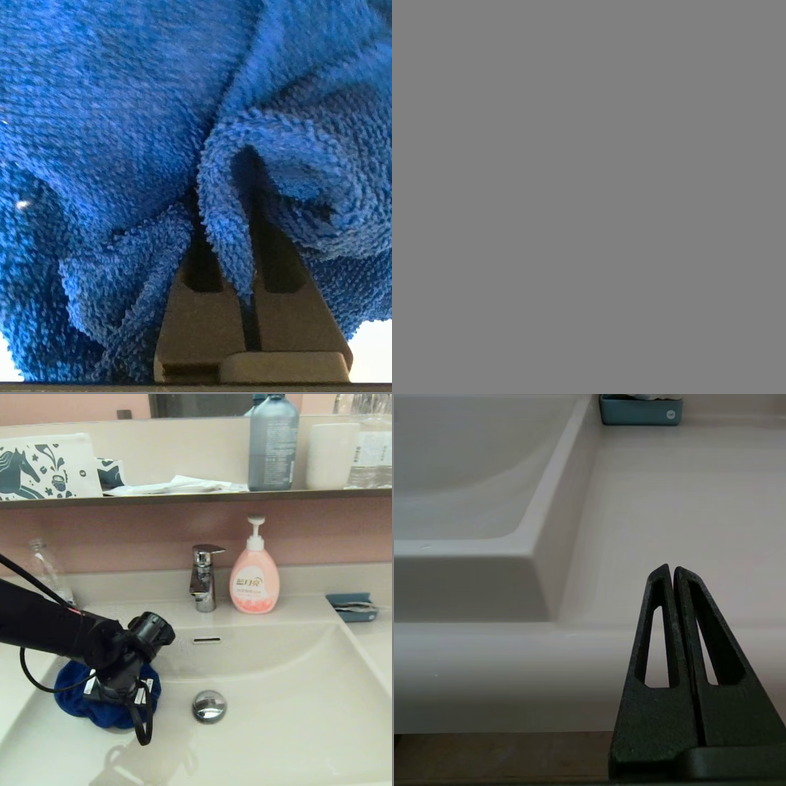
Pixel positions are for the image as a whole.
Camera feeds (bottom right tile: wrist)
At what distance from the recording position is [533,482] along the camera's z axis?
42.3cm

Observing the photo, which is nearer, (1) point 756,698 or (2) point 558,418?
(1) point 756,698

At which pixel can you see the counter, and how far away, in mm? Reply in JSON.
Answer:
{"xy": [735, 513], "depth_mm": 305}

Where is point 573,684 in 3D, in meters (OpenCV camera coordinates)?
(-0.008, 0.053, 0.200)

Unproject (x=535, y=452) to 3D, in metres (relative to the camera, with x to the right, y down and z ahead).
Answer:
(-0.065, -0.172, 0.453)

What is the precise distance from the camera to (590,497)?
35.0 cm

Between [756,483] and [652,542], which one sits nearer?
[652,542]

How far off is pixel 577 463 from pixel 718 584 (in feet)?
0.57

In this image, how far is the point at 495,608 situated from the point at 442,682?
0.05 meters

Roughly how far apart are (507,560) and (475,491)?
31.0 cm

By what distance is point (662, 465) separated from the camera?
0.39 m

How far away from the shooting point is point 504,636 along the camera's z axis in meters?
0.22

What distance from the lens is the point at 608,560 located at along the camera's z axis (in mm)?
272

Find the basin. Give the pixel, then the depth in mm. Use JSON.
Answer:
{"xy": [435, 476], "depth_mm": 489}

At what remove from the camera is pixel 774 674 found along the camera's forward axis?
0.19m

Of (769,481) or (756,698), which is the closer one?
(756,698)

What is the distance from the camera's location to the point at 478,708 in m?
0.22

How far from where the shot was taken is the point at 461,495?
1.563ft

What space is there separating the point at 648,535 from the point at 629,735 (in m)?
0.24
